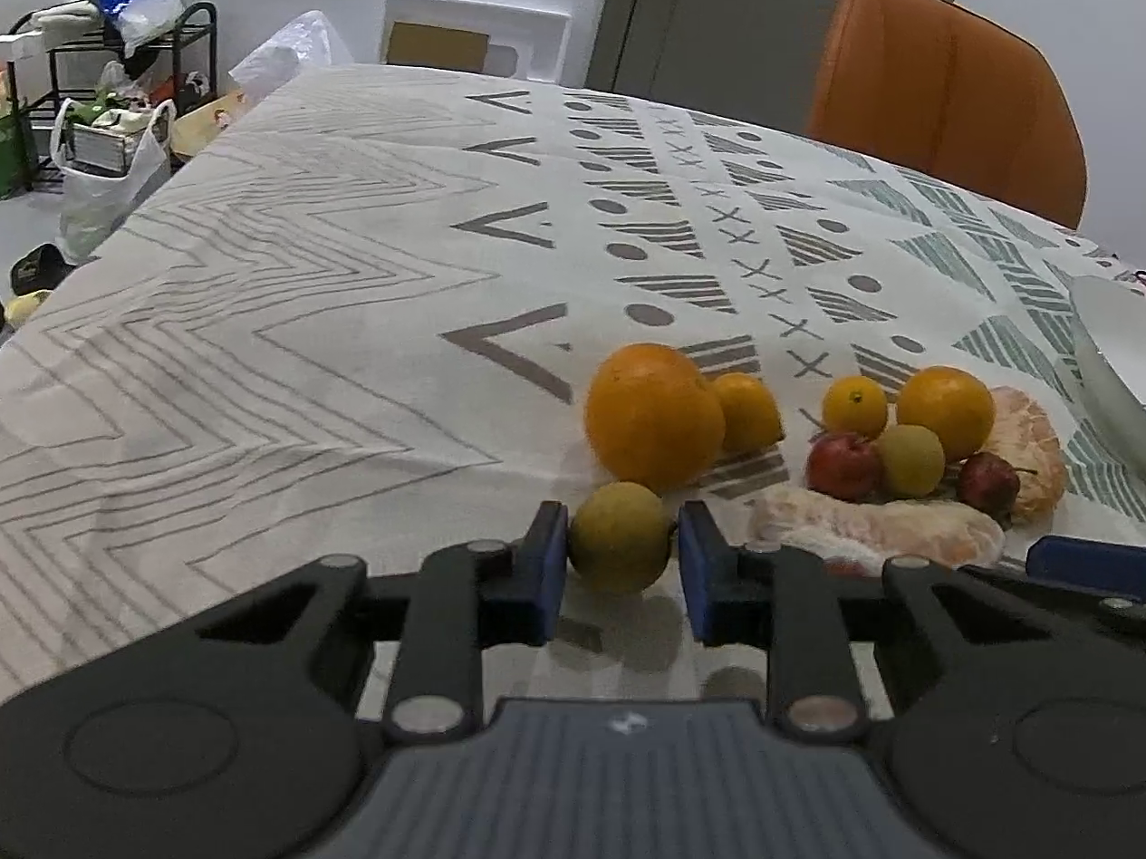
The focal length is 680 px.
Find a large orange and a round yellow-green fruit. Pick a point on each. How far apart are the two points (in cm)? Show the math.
Large orange: pixel (651, 412), depth ≈ 17.7 cm
Round yellow-green fruit: pixel (621, 527), depth ≈ 13.6 cm
Difference in the image plane ≈ 2.2 cm
Depth difference = 17.7 - 13.6 = 4.1 cm
Distance = sqrt(difference in the image plane^2 + depth difference^2) = sqrt(2.2^2 + 4.1^2) = 4.7 cm
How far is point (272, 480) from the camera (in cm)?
16.0
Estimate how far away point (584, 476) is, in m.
0.19
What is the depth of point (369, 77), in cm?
40.1
